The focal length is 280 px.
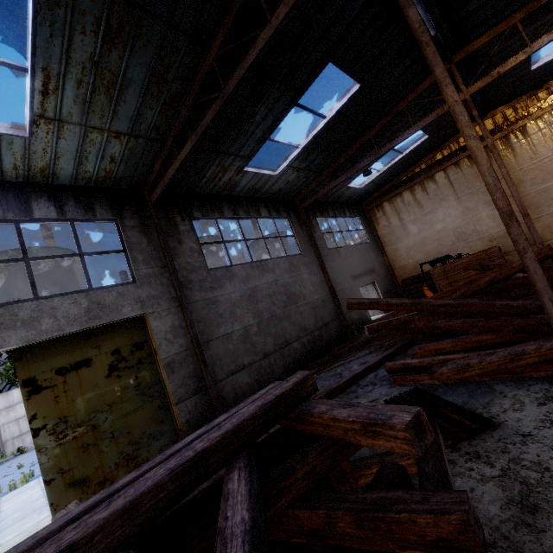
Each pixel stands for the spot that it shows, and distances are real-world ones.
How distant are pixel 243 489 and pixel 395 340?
980cm

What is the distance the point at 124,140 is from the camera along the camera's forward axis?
7.12 m

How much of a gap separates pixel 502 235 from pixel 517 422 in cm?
1557

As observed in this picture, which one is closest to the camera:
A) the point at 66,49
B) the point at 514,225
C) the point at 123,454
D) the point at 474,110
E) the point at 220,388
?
the point at 514,225

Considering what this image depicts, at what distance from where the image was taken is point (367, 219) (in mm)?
20547

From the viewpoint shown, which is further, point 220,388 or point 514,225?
point 220,388

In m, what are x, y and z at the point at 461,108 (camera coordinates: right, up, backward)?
(2.13, 1.93, -3.18)

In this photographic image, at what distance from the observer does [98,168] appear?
24.8ft

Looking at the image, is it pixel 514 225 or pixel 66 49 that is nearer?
pixel 514 225

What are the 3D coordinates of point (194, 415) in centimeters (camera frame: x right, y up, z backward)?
(-233, -397, -791)

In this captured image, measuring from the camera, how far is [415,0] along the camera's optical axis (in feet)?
21.8

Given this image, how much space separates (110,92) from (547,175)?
19239 mm

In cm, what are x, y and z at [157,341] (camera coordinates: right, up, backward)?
(-339, -186, -788)

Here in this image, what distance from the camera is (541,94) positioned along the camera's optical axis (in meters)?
13.8

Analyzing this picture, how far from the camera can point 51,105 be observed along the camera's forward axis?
18.5ft

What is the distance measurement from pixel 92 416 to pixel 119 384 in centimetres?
83

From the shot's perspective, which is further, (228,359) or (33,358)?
(228,359)

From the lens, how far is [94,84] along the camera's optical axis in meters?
5.61

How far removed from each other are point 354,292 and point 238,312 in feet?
27.2

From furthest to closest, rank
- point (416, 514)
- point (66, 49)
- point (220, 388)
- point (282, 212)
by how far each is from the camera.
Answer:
point (282, 212), point (220, 388), point (66, 49), point (416, 514)

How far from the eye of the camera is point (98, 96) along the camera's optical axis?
19.2 feet

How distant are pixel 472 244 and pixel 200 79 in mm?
17240

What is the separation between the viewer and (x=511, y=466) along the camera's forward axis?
3.32m
